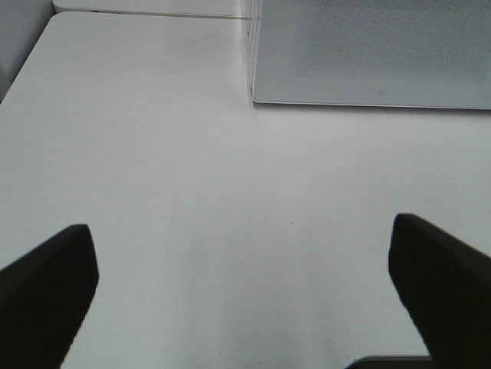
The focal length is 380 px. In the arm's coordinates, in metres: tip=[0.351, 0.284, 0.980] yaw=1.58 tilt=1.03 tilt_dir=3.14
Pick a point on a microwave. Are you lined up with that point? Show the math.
Microwave: pixel (369, 46)
Spot straight below the gripper: below the image
Gap right in the image ≈ 0.161 m
Gap up in the image ≈ 0.357 m
Image right, in the arm's axes = (cos(yaw), sin(yaw)) = (cos(1.58), sin(1.58)) = (-0.009, 1.000)
Image up, in the arm's axes = (-sin(yaw), cos(yaw)) = (-1.000, -0.009)
Move = gap right × image right + gap up × image up = 0.161 × (-0.009, 1.000) + 0.357 × (-1.000, -0.009) = (-0.358, 0.158) m
Target = tip + move = (0.351, 0.284) + (-0.358, 0.158) = (-0.007, 0.442) m
Distance to move = √((-0.358)² + 0.158²) = 0.391 m
Lined up (within 0.02 m)? 0.391 ≥ 0.02, so no
